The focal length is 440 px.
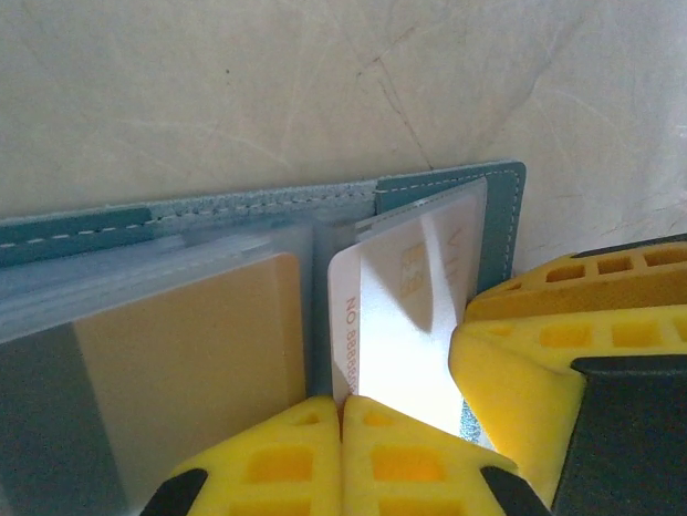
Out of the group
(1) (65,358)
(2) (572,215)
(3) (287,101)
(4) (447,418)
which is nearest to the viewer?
(1) (65,358)

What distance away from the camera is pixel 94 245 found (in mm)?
63

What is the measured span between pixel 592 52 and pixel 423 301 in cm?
9.4

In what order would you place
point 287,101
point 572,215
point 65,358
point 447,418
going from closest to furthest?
point 65,358 → point 287,101 → point 447,418 → point 572,215

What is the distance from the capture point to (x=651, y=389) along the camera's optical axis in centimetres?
7.2

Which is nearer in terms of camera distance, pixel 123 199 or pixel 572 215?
pixel 123 199

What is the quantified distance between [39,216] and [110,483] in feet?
0.13

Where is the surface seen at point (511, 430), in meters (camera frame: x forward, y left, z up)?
(0.094, -0.036, -0.037)

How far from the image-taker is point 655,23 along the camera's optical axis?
14.6 cm

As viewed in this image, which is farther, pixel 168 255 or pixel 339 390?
pixel 339 390

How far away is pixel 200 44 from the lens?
0.07 meters

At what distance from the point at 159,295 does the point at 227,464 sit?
0.03 metres

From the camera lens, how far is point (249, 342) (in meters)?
0.07

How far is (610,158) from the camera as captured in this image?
0.523 ft

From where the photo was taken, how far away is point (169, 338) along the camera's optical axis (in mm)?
64

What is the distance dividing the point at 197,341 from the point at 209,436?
0.061 feet

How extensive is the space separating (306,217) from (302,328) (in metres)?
0.02

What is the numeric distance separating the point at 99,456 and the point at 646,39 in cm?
19.1

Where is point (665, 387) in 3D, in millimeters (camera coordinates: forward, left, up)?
(71, -52, -21)

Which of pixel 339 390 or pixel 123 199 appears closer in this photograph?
pixel 123 199

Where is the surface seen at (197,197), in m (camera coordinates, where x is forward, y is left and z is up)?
(0.072, 0.024, 0.010)

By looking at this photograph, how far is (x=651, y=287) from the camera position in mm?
104

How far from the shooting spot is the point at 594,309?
11.1 cm
